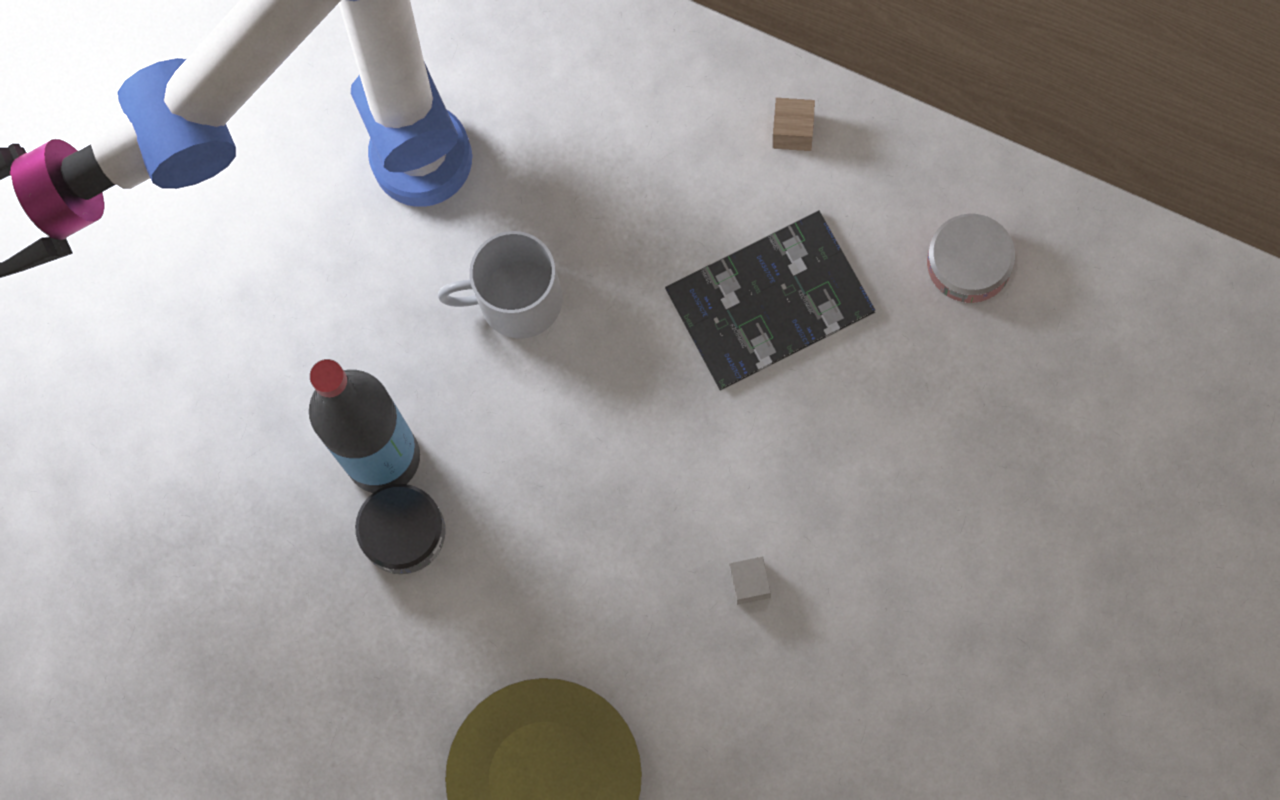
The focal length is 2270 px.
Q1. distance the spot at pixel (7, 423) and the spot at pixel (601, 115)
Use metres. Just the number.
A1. 0.7

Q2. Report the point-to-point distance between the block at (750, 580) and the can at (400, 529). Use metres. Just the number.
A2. 0.3

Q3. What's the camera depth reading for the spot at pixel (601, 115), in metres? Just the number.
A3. 2.3

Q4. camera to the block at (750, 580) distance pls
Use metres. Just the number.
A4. 2.2

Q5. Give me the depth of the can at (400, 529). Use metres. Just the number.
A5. 2.2

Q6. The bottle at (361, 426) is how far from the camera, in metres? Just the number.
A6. 2.1

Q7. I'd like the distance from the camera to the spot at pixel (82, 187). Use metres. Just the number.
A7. 2.0

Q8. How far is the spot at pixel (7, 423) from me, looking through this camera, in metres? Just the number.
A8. 2.3

